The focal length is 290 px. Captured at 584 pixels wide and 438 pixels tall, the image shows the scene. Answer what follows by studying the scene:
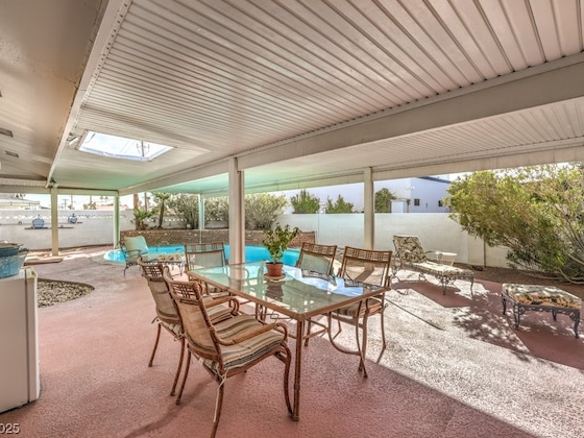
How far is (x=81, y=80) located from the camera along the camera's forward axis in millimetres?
2384

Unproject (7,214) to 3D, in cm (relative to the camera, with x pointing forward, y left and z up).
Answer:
(1205, 1179, 20)

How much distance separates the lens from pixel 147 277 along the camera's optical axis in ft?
8.01

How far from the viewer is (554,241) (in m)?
6.08

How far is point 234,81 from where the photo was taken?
108 inches

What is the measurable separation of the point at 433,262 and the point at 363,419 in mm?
5542

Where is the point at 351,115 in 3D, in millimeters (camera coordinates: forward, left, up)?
(3650, -762, 1317)

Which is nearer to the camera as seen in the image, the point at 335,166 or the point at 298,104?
the point at 298,104

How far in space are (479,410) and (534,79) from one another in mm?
2746

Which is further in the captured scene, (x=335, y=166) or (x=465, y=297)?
(x=335, y=166)

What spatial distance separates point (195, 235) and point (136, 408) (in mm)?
11859

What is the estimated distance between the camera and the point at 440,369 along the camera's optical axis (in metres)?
2.67

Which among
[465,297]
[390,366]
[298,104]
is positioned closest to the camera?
[390,366]

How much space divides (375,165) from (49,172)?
829 centimetres

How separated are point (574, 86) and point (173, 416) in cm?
399

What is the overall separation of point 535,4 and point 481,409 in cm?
276

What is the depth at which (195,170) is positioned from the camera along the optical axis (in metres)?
7.54

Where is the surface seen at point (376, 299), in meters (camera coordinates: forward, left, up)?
(3.15, -0.93, -0.88)

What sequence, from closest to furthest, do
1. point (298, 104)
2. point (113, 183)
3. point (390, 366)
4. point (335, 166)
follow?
point (390, 366)
point (298, 104)
point (335, 166)
point (113, 183)

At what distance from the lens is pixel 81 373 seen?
263 centimetres

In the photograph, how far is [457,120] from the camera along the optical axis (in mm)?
2942

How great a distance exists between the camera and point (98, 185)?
1143cm
